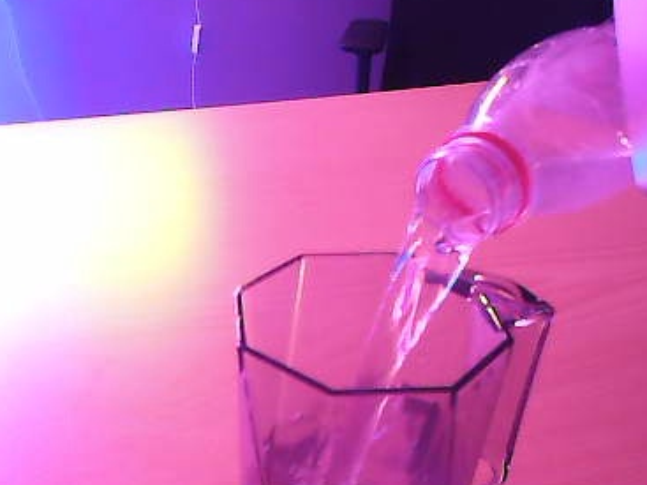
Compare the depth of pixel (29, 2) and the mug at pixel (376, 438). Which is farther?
Pixel (29, 2) is further.
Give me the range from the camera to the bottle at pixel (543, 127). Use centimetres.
I'd estimate 25.4 cm.
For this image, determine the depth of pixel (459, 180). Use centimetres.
The depth is 24.6 cm.
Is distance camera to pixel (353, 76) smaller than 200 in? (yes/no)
yes
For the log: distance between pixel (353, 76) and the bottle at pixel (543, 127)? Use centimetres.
That's roughly 184.1 cm.
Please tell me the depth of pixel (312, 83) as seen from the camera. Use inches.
The depth is 79.8 in.
